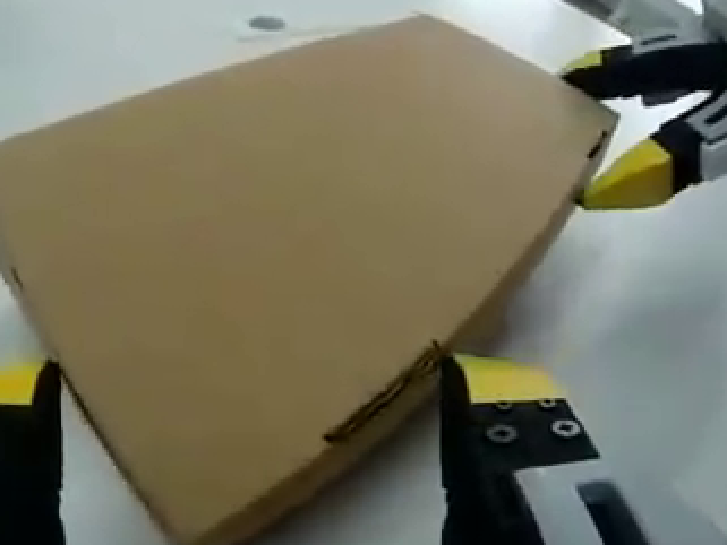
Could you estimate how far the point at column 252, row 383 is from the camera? 0.11 meters, roughly.
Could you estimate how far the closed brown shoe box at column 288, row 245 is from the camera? 0.14 meters, roughly.
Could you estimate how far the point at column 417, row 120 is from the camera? 0.20 meters, roughly.
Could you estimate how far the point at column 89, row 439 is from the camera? 0.17 meters, roughly.
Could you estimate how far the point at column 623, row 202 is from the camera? 0.20 meters, roughly.
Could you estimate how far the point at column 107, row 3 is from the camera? 0.43 meters, roughly.
